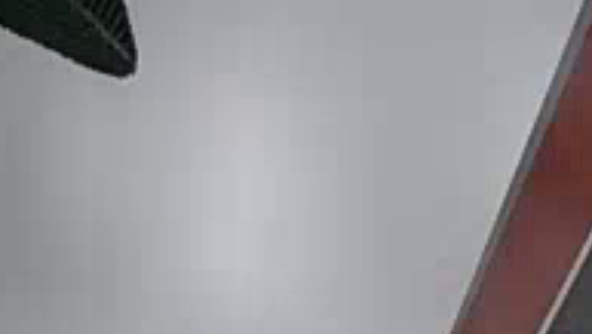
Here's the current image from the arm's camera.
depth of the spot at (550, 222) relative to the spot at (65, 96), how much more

Roughly 2.336 meters.

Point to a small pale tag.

This image doesn't seem to have a small pale tag in it.

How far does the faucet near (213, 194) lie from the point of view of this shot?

I don't see the faucet anywhere in the frame.

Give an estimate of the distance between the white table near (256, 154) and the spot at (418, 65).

Roughly 0.101 meters in a straight line.

